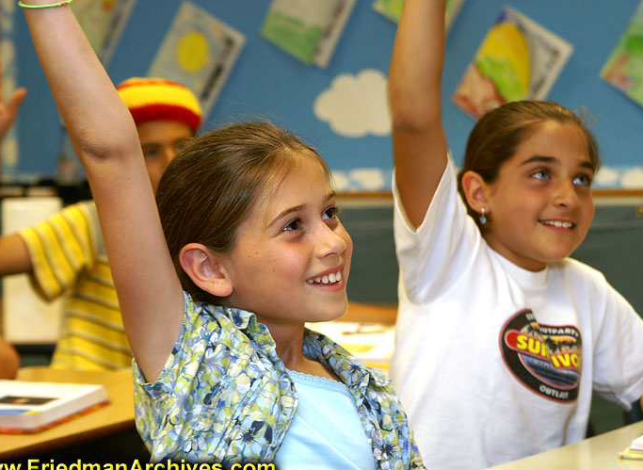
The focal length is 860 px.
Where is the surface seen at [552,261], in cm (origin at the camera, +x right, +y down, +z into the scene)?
(41, 5, 152)

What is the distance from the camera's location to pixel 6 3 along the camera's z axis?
11.6 feet

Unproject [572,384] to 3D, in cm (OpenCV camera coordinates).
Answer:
(43, 26, 147)

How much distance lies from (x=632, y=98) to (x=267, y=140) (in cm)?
183

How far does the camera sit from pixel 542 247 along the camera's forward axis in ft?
4.86

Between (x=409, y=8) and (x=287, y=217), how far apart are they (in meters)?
0.47

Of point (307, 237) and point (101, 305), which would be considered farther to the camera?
point (101, 305)

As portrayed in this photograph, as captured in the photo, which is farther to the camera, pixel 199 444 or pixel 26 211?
pixel 26 211

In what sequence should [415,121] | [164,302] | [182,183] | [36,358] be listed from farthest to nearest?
1. [36,358]
2. [415,121]
3. [182,183]
4. [164,302]

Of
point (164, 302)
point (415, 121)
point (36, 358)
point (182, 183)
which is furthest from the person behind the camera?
point (36, 358)

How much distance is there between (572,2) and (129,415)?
1880 millimetres

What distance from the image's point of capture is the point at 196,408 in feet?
2.87

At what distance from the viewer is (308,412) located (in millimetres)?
975

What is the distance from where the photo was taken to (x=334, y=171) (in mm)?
2993

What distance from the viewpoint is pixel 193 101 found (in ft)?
7.44

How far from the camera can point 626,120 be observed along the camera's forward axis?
8.44ft

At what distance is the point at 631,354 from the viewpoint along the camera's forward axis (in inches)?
63.4

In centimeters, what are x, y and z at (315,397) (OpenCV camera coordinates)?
(-1, 19, 100)

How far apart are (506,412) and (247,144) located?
0.67 m

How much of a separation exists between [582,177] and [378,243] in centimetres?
134

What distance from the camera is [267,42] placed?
3.12 meters

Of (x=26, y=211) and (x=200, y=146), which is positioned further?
(x=26, y=211)

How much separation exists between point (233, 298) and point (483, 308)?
578 millimetres
